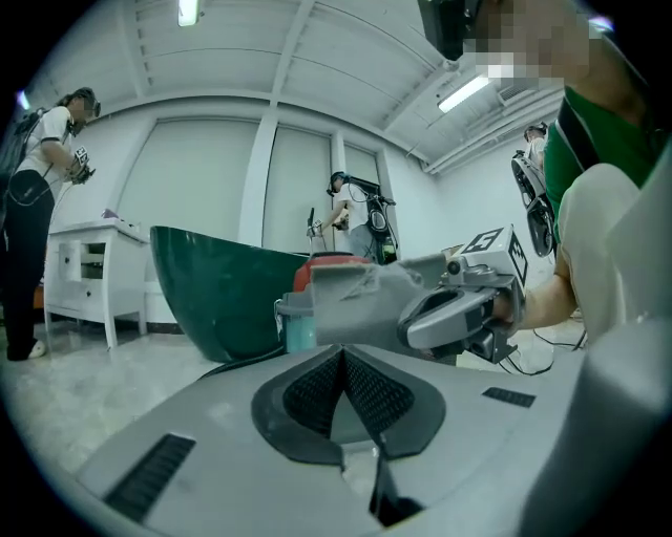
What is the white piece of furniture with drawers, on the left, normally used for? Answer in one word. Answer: Storage
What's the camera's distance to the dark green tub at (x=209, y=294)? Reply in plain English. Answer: Maybe 55.6 cm.
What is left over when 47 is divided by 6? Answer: The remainder is 5, because 6 times 7 is 42.
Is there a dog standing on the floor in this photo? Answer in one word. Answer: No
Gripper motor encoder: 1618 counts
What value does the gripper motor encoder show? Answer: The gripper motor encoder shows 1618 counts.
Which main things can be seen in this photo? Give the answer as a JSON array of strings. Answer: ["people", "dark green tub", "white cabinet", "ceiling lights", "hand-held gripper", "container with a red top", "backpacks"]
